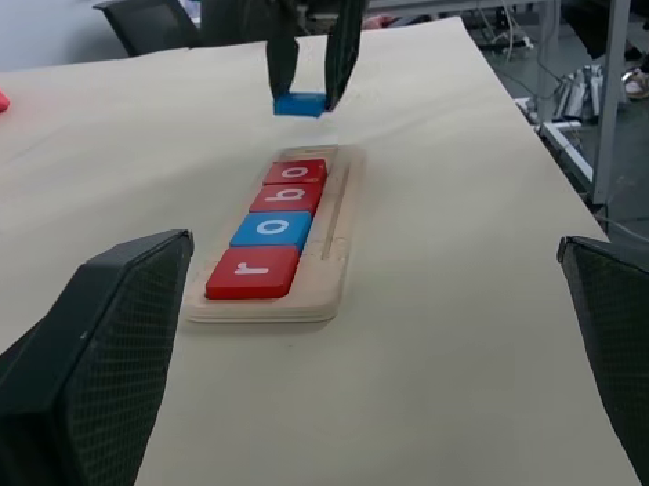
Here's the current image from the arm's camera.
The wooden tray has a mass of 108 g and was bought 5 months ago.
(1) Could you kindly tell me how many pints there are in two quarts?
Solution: There are four pints in two quarts.
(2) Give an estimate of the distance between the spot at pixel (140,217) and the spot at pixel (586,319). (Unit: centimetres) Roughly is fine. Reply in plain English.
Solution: Going straight from the spot at pixel (140,217) to the spot at pixel (586,319) covers 28 cm.
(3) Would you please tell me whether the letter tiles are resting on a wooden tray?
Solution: Yes, they are.
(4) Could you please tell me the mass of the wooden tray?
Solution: 108 g
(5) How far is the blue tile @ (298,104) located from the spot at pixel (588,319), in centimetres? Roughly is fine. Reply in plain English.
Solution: As the crow flies, the blue tile @ (298,104) to the spot at pixel (588,319) is 31 cm.
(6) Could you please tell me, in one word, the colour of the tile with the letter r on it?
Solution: Red
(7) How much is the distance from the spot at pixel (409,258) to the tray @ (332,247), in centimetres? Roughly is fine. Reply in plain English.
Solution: The distance from the spot at pixel (409,258) to the tray @ (332,247) is 4 cm.
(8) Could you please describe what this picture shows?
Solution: A wooden tray holding red and blue letter tiles sits on a pale table, while a dark gripper beyond it holds another blue piece above the table.
